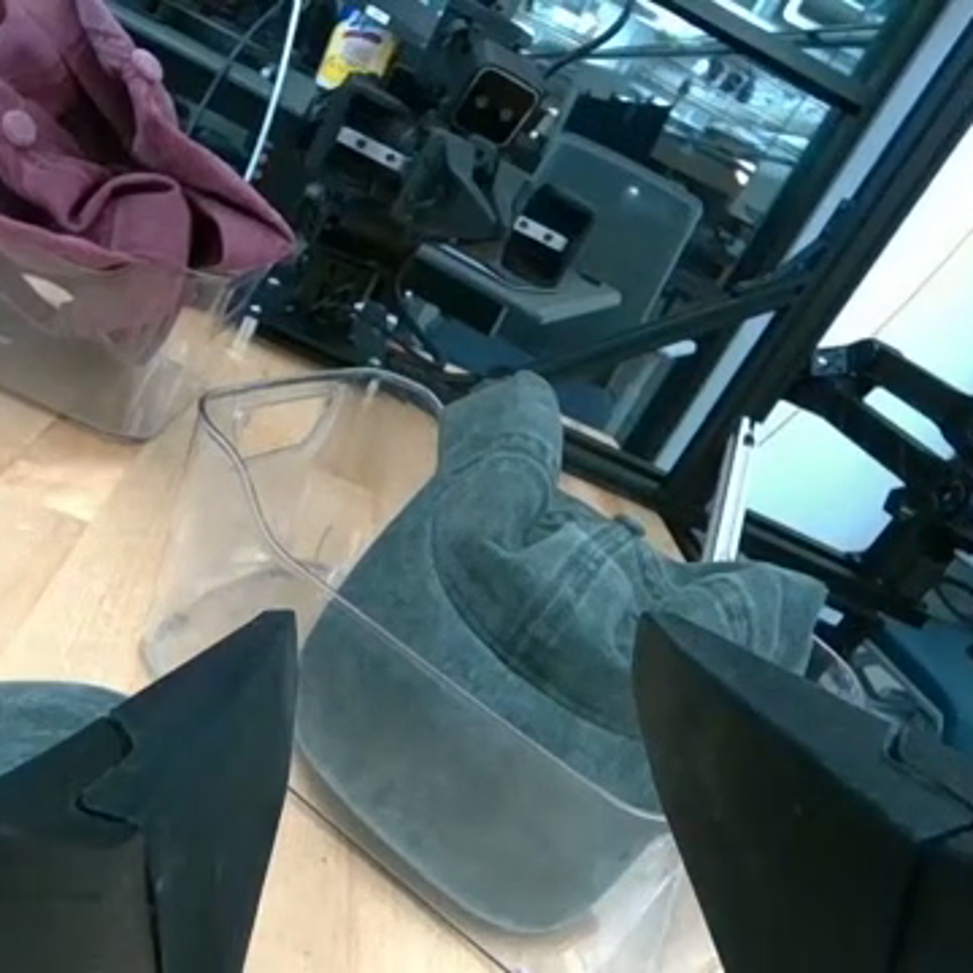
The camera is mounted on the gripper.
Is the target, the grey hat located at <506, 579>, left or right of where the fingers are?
Pretty sure it's right.
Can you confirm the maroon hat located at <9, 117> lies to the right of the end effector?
No
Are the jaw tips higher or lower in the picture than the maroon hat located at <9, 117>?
In the picture, the jaw tips appear lower than the maroon hat located at <9, 117>.
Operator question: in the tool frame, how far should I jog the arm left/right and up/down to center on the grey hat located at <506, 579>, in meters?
To center the grey hat located at <506, 579> on the tool axis, the gripper moves 0.042 m to the right and 0.088 m down.
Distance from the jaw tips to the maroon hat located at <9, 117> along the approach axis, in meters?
Close to 0.375 m.
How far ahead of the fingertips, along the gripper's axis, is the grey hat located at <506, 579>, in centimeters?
About 20.5 cm, forward only.
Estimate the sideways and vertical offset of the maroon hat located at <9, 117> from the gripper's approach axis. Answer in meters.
Shift 0.191 m to the left and 0.085 m up.
